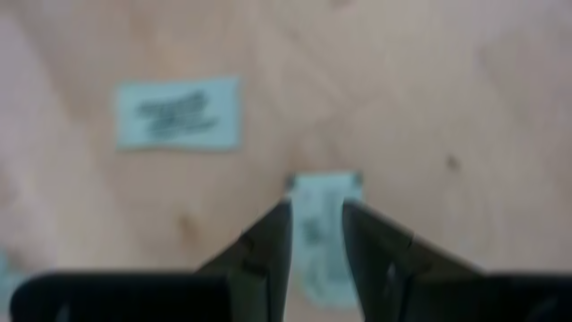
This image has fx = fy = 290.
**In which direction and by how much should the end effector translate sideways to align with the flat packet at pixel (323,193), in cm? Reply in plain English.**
Roughly 0.7 centimeters to the right.

